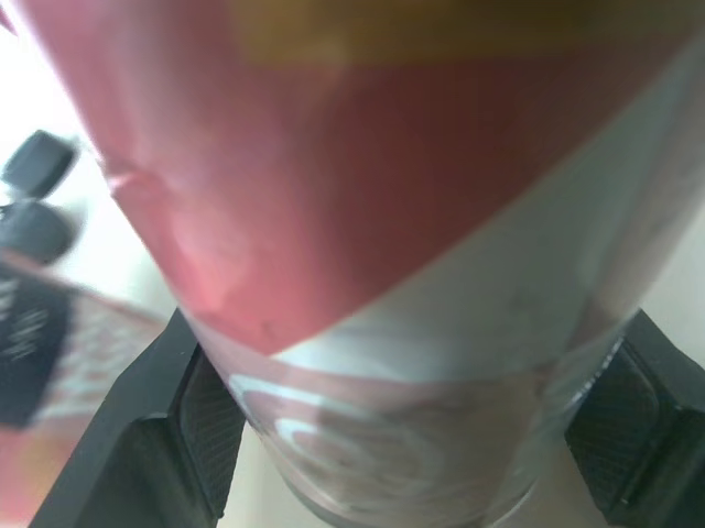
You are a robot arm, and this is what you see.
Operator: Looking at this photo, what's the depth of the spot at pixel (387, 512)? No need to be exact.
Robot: 67mm
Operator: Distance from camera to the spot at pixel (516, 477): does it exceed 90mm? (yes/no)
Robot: No
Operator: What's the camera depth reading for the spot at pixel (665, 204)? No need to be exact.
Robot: 51mm
